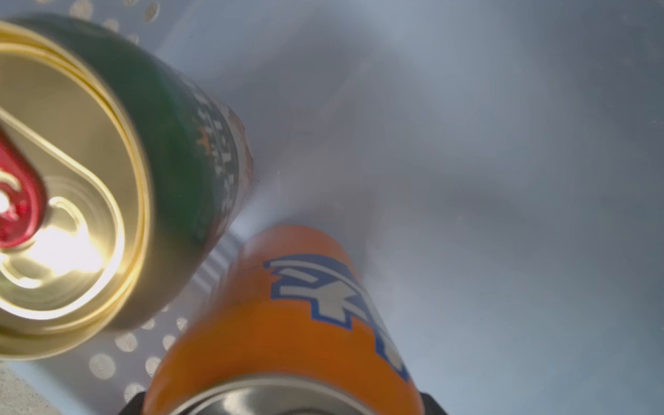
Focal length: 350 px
Input: If I'm looking through this camera, how far away is the surface at (414, 22) in millimetres?
Output: ~163 millimeters
Input: Please report the distance between the lens and the surface at (286, 95). Answer in millimetres.
Output: ~162 millimeters
Input: What is the distance between the surface at (414, 22) and the surface at (542, 56), measured point to point in millimetres?
Output: ~57 millimeters
Input: Depth to the surface at (631, 220), please. Answer in millimetres.
Output: ~185 millimeters
